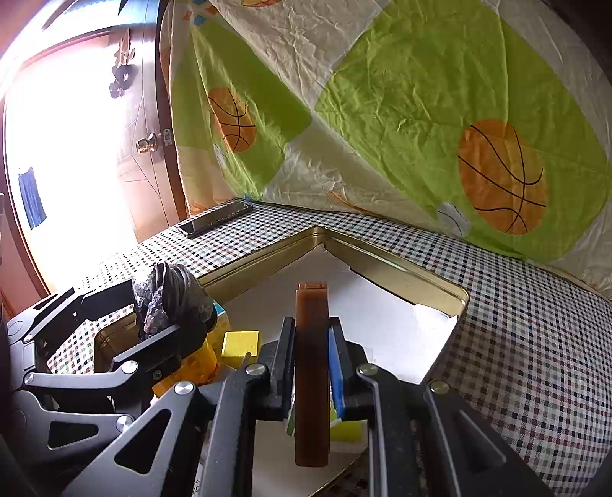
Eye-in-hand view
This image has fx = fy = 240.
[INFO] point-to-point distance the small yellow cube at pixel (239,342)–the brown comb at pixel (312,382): 8 centimeters
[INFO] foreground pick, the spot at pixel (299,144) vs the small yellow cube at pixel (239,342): the small yellow cube at pixel (239,342)
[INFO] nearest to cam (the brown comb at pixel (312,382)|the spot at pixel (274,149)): the brown comb at pixel (312,382)
